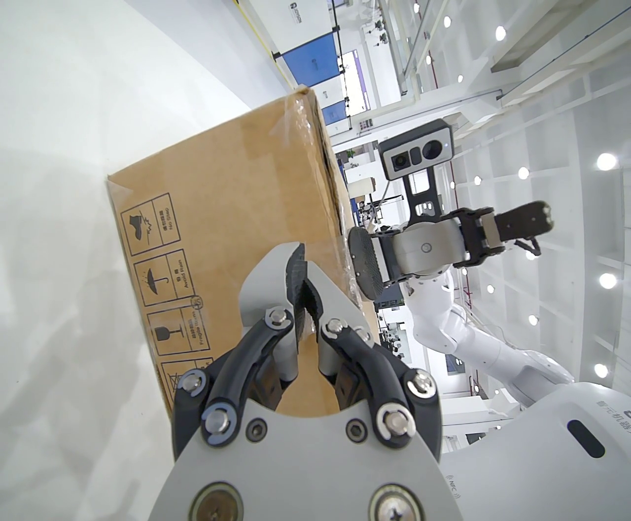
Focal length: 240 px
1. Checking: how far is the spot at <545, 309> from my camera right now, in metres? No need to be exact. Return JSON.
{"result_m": 6.09}
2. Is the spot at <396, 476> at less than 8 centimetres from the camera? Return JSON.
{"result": true}
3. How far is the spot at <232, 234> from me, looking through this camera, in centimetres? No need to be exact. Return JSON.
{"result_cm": 15}
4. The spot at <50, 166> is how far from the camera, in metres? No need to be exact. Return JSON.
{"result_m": 0.14}
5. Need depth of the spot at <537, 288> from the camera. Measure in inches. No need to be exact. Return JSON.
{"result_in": 245}
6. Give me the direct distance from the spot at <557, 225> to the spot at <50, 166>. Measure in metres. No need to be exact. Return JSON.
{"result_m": 8.24}
